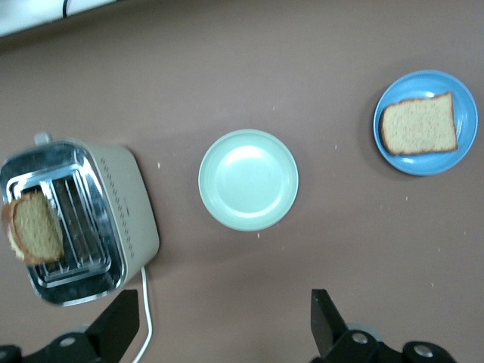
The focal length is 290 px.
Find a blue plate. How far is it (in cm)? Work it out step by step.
Location: (422, 83)
Opposite edges: (425, 70), (425, 175)
Size in the image = 175 − 70 = 105 px
True size ≈ 20.1 cm
Distance = focal length × true size / size in the image = 290 × 20.1 / 105 = 55.5 cm
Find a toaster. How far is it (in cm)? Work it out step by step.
Location: (91, 183)
Opposite edges: (56, 140), (107, 294)
Size in the image = √((107 − 56)² + (294 − 140)²) = 162 px
True size ≈ 24.3 cm
Distance = focal length × true size / size in the image = 290 × 24.3 / 162 = 43.5 cm
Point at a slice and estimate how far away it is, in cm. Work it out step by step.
Location: (417, 125)
Opposite edges: (380, 128), (453, 121)
Size in the image = √((453 − 380)² + (128 − 121)²) = 73 px
True size ≈ 13.7 cm
Distance = focal length × true size / size in the image = 290 × 13.7 / 73 = 54.4 cm
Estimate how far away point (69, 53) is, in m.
0.60
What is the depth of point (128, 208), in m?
0.50
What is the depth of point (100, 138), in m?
0.61
